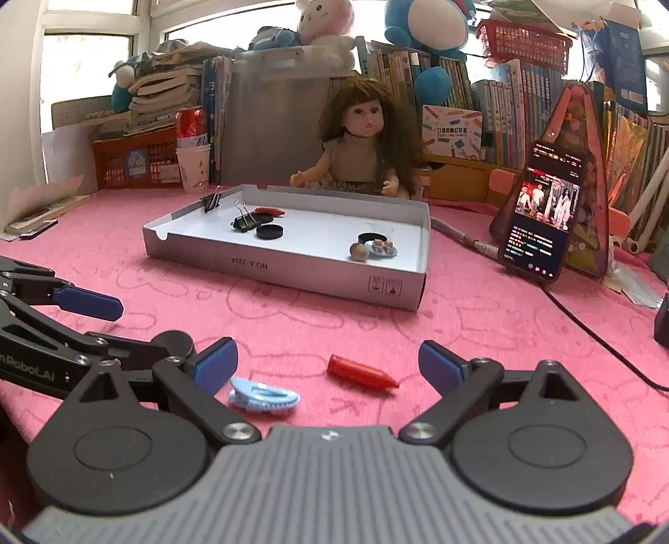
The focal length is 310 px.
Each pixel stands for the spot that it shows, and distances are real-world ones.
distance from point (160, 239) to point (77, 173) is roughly 67 centimeters
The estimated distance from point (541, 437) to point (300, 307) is 22 centimeters.
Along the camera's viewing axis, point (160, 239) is 30 centimeters out.
